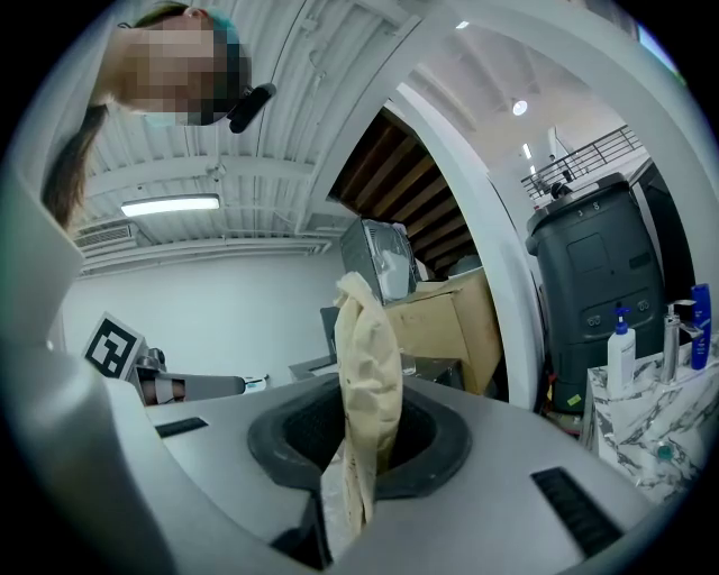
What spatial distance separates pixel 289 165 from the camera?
1.561 meters

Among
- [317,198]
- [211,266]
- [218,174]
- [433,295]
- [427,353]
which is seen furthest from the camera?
[211,266]

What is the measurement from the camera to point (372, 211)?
7.613 feet

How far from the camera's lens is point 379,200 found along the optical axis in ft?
7.014

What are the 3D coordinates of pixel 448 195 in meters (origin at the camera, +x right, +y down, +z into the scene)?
(1.054, -1.120, 1.773)

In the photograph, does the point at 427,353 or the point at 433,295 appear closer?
the point at 433,295

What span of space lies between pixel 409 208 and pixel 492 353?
1.961m

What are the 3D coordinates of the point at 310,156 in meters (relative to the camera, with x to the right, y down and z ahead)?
(-0.578, -1.498, 1.601)

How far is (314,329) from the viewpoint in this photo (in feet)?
9.335

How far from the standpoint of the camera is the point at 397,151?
58.71 inches

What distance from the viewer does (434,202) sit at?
1911 millimetres

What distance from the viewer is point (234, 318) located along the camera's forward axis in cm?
227.5

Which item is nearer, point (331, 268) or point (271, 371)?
point (271, 371)

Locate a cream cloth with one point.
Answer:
(369, 359)

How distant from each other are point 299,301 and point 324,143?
93.51 inches

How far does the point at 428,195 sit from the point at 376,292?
136.2cm

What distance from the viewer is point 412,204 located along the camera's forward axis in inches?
78.34

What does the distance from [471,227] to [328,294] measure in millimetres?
2780
